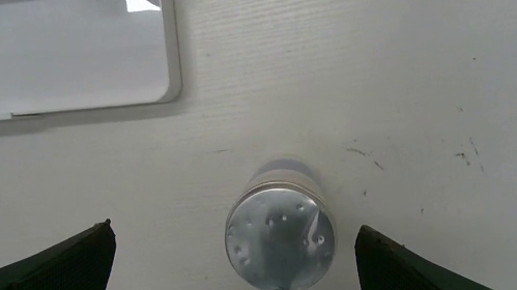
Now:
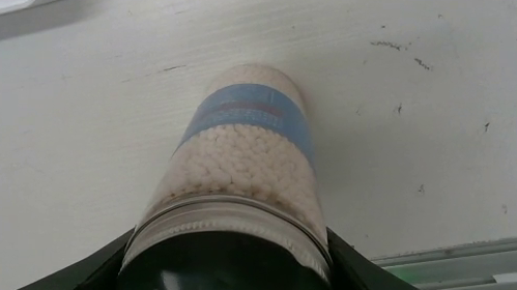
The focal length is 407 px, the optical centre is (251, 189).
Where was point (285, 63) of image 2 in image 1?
[294, 155]
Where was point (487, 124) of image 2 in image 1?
[422, 209]
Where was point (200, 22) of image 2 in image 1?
[246, 125]
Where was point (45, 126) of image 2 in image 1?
[130, 178]
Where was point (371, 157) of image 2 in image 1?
[346, 225]
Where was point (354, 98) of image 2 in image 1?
[336, 183]
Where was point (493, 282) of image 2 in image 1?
out of view
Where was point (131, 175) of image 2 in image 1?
[179, 219]
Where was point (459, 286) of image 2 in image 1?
out of view
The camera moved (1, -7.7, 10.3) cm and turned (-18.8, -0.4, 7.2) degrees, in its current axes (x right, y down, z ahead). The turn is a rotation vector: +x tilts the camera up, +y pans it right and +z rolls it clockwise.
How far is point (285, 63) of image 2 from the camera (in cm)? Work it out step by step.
Match in image 1: (294, 155)
Lens distortion: small
Corrected for the turn = (294, 155) rotated by (18.8, 0.4, -7.2) degrees = (287, 6)
Disparity in y = 6 - 63 = -57 px
Pixels from centre = 6 - 189 = -183 px
Depth = (focal length · move down - pixels from centre · move ahead) / disparity = (407 · (-7.7) - (-183) · 10.3) / (-57) = (-3133.9 - (-1884.9)) / (-57) = -1249 / (-57) = 21.9 cm
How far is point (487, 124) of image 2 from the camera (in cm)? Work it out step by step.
Match in image 1: (422, 209)
Lens distortion: small
Corrected for the turn = (422, 209) rotated by (18.8, 0.4, -7.2) degrees = (426, 49)
Disparity in y = 49 - 124 = -75 px
Pixels from centre = 49 - 189 = -140 px
Depth = (focal length · move down - pixels from centre · move ahead) / disparity = (407 · (-7.7) - (-140) · 10.3) / (-75) = (-3133.9 - (-1442)) / (-75) = -1691.9 / (-75) = 22.6 cm
